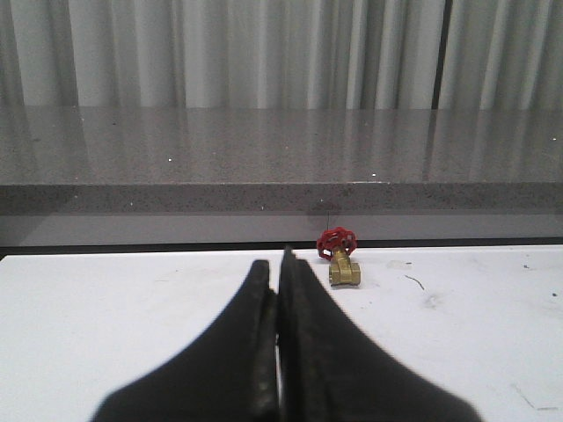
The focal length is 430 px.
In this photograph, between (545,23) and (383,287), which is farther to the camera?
(545,23)

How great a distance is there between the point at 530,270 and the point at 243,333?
564 millimetres

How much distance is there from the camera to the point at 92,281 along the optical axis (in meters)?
0.51

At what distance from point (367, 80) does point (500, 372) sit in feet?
3.02

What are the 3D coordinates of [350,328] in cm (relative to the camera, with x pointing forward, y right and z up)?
(8.4, 1.3, -2.7)

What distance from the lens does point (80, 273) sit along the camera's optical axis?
0.52 meters

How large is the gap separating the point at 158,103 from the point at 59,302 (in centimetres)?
77.8

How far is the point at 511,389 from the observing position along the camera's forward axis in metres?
0.36

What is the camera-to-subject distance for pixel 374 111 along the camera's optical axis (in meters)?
1.14

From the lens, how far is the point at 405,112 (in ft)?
3.66

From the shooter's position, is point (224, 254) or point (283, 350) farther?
point (224, 254)

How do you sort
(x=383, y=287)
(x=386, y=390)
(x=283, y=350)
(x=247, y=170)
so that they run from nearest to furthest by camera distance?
(x=386, y=390) → (x=283, y=350) → (x=383, y=287) → (x=247, y=170)

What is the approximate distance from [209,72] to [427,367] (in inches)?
36.38

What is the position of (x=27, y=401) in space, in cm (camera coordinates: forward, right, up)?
(33.7, -19.8, -16.3)

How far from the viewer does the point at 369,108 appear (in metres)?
1.19

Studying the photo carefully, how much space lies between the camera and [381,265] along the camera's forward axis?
0.55m

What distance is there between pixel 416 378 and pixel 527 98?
1.33m

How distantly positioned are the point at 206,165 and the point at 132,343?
289 mm

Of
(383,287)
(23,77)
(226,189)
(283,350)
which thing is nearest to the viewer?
(283,350)

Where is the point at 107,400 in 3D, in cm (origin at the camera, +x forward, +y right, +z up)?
(6.1, -2.4, -2.9)

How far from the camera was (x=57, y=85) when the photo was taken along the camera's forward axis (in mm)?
1124

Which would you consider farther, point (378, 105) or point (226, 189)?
point (378, 105)

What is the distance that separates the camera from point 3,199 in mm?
543
